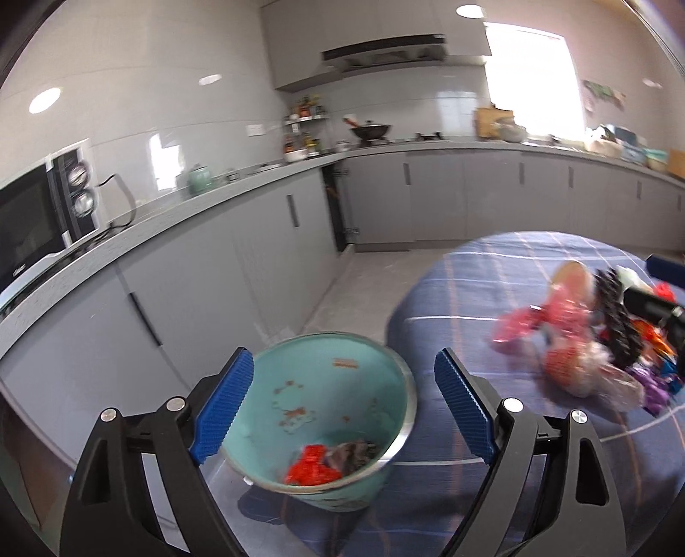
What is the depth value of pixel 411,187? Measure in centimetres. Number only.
168.1

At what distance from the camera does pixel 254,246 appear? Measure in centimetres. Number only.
88.2

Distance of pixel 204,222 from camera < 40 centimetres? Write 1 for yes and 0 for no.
0

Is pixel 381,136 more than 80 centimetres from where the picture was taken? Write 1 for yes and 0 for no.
1

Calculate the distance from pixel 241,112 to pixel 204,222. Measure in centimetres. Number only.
130.1

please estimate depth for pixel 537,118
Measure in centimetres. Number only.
147.0

